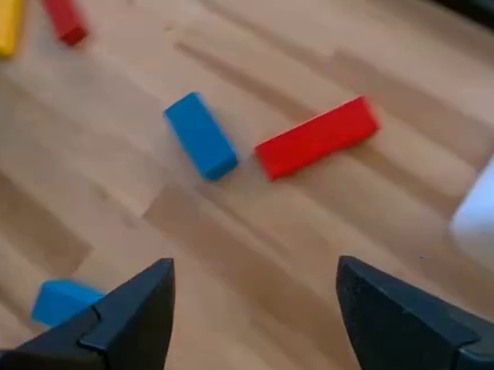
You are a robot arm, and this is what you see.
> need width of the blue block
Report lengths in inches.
1.3 inches
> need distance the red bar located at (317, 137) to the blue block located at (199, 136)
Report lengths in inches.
3.5 inches
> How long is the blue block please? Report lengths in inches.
2.6 inches
